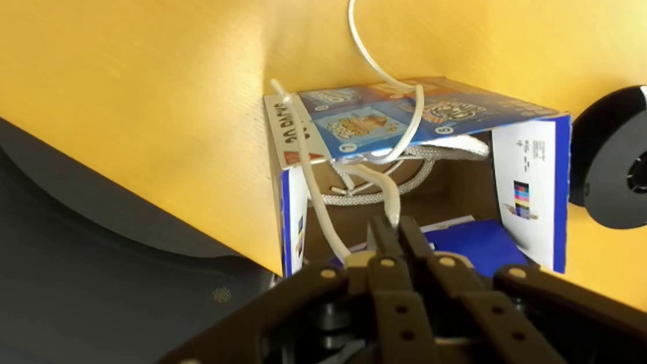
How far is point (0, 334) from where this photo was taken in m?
0.461

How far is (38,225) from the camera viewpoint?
583mm

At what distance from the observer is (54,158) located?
0.594 metres

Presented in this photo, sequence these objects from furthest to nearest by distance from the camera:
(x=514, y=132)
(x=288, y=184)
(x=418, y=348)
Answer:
(x=514, y=132) → (x=288, y=184) → (x=418, y=348)

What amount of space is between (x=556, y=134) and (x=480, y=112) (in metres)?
0.062

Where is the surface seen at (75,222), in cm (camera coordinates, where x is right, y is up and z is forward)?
(-37.6, -6.2, 63.6)

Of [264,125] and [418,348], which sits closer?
[418,348]

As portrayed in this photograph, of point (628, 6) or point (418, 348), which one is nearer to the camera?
point (418, 348)

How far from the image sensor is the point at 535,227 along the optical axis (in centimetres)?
40.5

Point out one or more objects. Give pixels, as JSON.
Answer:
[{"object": "white rope", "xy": [391, 197]}]

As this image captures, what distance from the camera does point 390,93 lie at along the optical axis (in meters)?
0.462

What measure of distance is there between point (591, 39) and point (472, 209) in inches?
10.71

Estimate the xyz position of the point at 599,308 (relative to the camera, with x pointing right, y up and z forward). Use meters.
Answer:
(0.068, -0.031, 0.105)

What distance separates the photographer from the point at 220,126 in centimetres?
53.0

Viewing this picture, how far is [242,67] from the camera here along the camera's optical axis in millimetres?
503

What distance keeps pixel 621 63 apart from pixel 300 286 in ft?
2.129

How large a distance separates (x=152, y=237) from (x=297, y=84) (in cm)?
36.2

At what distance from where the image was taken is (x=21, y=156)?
58.9 cm
